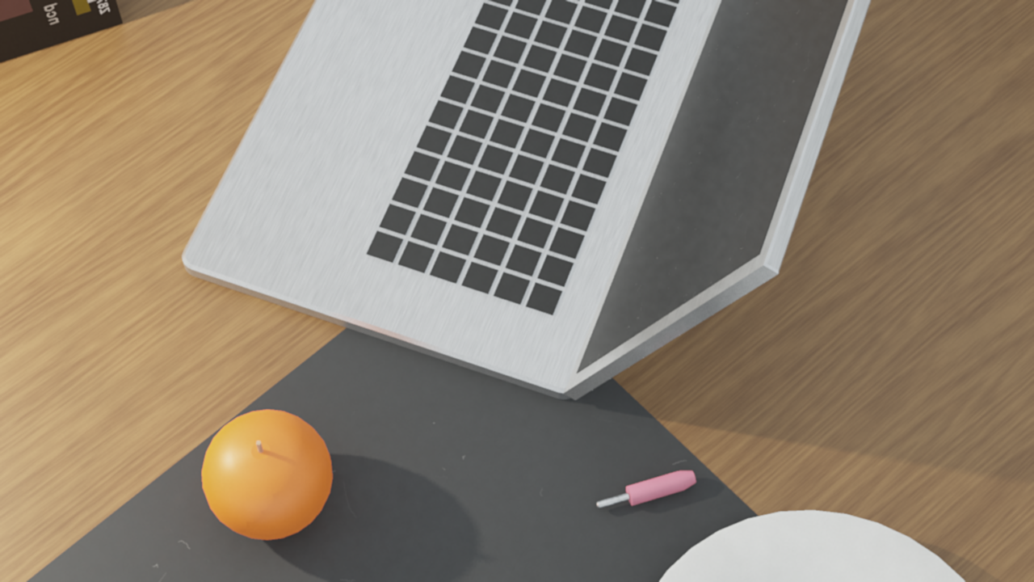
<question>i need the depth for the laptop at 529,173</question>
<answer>The depth is 1038 mm.</answer>
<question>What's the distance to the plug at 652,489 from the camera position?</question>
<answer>Roughly 949 mm from the viewpoint.</answer>
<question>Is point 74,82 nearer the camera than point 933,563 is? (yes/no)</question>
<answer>no</answer>
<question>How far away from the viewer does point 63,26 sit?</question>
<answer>Approximately 1081 mm.</answer>
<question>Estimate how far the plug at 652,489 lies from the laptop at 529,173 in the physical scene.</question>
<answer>They're about 204 mm apart.</answer>
